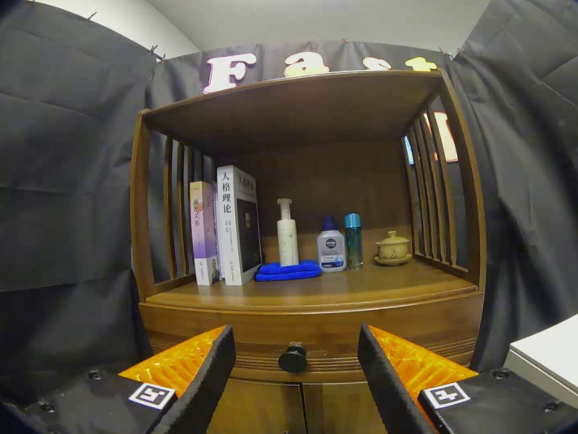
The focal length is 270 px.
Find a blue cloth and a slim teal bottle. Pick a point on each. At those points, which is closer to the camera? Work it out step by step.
Blue cloth: pixel (272, 272), depth: about 52.8 cm
Slim teal bottle: pixel (351, 222), depth: about 58.3 cm
Compare the depths: 52.8 < 58.3
Answer: blue cloth
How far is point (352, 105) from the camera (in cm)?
47.2
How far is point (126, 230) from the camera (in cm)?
83.6
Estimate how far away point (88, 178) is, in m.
0.737
